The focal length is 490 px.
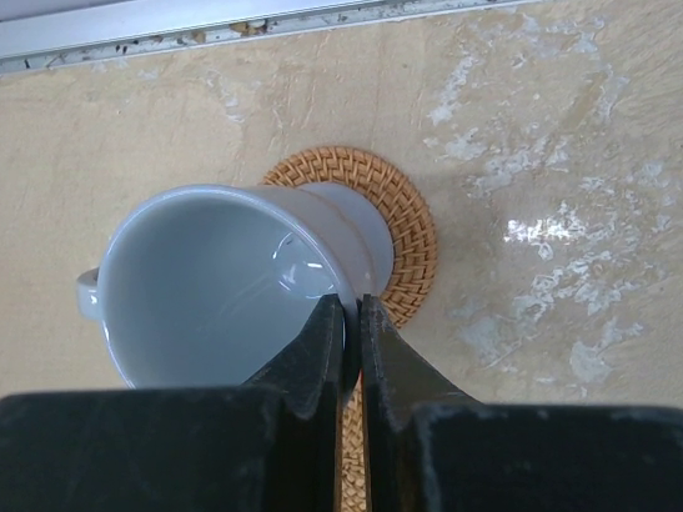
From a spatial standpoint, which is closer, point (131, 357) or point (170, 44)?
point (131, 357)

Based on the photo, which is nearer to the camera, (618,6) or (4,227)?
(618,6)

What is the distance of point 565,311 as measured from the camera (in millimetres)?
222

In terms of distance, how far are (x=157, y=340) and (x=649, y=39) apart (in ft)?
0.76

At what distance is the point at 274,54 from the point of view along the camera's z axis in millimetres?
245

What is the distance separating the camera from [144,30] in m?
0.27

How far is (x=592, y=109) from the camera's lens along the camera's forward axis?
21.1 centimetres

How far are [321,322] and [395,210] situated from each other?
0.410ft

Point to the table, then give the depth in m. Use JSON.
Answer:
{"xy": [574, 190], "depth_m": 0.216}

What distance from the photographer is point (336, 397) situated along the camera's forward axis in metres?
0.07

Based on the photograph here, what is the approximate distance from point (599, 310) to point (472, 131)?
0.328 ft

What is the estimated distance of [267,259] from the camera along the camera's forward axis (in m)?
0.20

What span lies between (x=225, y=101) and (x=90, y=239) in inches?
4.39

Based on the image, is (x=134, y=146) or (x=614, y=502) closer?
(x=614, y=502)

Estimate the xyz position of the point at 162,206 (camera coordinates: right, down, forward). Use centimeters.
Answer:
(-5.1, -1.4, 14.2)

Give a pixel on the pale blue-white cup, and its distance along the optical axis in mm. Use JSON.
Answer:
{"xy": [210, 277], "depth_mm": 182}

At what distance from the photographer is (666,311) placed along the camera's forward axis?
0.21 meters

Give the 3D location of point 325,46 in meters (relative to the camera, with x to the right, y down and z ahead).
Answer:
(-0.008, -0.102, 0.238)

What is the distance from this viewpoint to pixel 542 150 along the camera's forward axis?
0.22 meters
